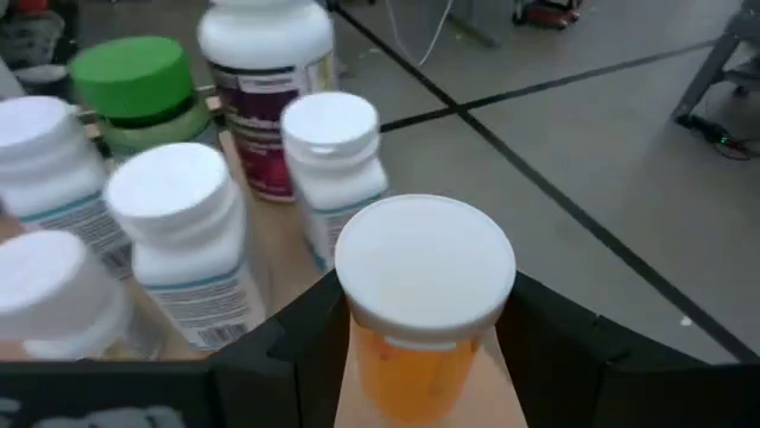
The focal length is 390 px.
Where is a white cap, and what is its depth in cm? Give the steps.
Position in the image: (423, 250)
Endpoints: (336, 270), (514, 270)
Apparent span = 514 − 336 = 178 px
Actual span ≈ 4.3 cm
Depth = focal length × actual span / apparent span = 390 × 4.3 / 178 = 9.4 cm
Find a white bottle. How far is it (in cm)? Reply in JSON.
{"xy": [330, 136], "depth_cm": 14.2}
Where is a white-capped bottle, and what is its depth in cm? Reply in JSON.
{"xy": [172, 195], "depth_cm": 12.1}
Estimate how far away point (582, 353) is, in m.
0.06
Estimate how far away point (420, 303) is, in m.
0.09
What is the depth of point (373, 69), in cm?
237.8
